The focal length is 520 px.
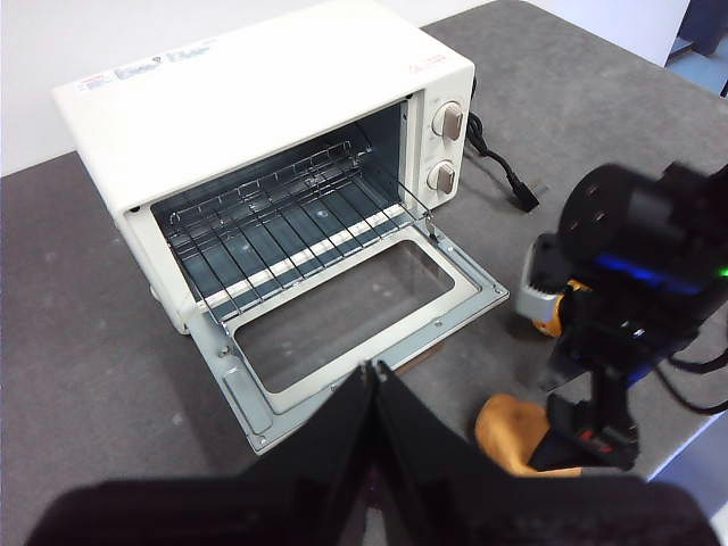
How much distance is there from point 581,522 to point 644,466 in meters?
0.49

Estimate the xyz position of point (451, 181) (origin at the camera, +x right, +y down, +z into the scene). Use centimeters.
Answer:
(9.0, -10.6, 59.2)

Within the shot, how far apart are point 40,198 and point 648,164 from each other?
827 millimetres

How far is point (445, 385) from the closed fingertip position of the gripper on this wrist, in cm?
40.8

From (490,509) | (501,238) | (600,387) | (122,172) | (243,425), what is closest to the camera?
(490,509)

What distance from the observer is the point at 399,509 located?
88 millimetres

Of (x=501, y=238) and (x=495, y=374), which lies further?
(x=501, y=238)

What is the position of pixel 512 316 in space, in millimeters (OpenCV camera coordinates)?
(153, 47, 564)

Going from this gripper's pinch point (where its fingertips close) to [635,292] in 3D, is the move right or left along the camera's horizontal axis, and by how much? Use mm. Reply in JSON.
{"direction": "right", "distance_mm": 162}

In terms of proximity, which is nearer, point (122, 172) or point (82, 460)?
point (122, 172)

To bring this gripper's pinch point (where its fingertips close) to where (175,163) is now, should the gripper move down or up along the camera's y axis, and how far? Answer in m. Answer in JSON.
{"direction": "up", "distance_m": 0.119}

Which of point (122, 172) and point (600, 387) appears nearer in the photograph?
point (600, 387)

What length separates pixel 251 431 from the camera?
445mm

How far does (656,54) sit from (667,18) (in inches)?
4.33

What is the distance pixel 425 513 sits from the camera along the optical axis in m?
0.07

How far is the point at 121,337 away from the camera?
558 millimetres

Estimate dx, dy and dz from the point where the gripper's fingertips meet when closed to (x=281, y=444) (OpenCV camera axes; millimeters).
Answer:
(-17, 0, -34)

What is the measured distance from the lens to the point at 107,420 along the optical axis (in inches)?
19.63

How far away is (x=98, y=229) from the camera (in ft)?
2.16

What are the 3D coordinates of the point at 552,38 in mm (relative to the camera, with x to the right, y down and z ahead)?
(323, -425, 936)

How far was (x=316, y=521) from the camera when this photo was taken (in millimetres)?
67

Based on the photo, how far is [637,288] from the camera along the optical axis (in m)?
0.32

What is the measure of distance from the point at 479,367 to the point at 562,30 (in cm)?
73.1

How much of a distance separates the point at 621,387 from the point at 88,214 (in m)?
0.65

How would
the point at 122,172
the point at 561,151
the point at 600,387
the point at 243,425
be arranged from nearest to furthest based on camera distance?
the point at 600,387, the point at 122,172, the point at 243,425, the point at 561,151

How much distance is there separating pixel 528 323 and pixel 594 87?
48.5 centimetres

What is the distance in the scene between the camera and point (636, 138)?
747 mm
